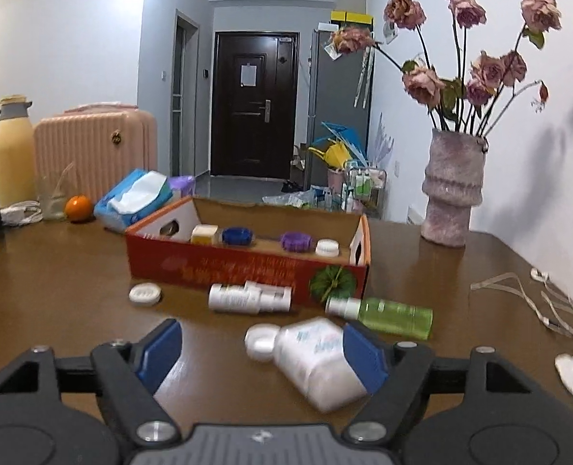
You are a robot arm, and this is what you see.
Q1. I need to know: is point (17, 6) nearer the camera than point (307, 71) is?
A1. Yes.

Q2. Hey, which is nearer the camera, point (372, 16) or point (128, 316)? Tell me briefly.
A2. That would be point (128, 316).

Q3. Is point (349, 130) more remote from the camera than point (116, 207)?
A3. Yes.

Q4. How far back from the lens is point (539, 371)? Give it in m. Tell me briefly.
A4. 0.32 m from the camera.

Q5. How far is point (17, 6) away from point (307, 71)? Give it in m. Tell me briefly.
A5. That's roughly 3.74 m.

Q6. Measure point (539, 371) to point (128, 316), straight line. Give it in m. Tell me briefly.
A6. Straight line: 0.50 m.

